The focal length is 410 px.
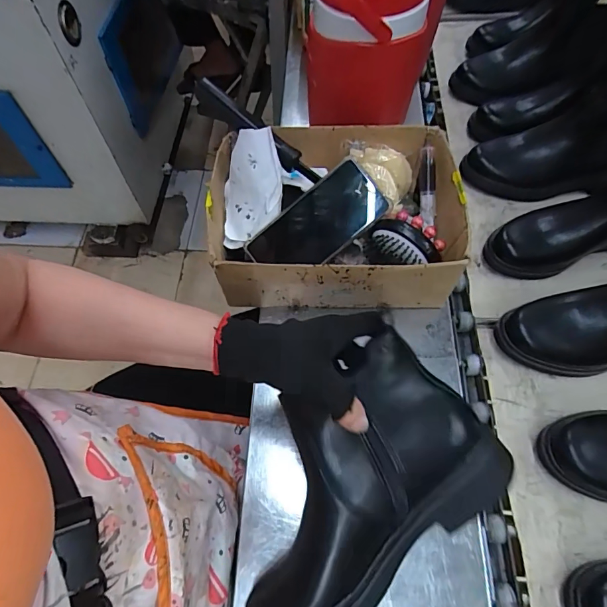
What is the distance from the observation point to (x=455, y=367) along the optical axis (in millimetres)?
470

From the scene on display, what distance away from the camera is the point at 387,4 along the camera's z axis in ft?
1.390

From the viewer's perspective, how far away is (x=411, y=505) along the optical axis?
0.313 m

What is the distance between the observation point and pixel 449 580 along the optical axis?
37.7 cm

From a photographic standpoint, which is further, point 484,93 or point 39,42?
point 39,42

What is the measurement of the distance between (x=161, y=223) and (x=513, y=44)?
1134 millimetres

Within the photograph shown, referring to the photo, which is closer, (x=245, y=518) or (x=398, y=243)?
(x=245, y=518)

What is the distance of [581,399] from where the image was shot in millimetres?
474

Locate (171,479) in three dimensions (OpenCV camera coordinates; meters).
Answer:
(-0.109, 0.146, 0.333)

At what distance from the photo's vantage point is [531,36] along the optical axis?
66.1cm

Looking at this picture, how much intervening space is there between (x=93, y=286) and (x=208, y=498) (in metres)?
0.206

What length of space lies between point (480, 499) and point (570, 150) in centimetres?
49.6

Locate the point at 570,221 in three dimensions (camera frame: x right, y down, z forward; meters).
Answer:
(0.336, -0.103, 0.528)

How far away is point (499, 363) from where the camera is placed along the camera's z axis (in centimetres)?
49.9

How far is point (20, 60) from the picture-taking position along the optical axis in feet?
2.798

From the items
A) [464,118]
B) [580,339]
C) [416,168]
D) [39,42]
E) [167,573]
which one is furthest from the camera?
[39,42]

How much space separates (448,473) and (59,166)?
1.241 meters

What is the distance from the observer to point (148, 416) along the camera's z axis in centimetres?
37.3

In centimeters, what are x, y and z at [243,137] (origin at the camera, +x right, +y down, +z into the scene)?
(-6.6, -18.3, 44.6)

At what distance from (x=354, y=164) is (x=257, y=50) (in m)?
0.790

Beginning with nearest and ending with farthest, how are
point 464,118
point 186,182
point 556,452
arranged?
point 556,452 → point 464,118 → point 186,182

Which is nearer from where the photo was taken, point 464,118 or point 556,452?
point 556,452

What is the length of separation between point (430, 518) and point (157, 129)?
1469mm
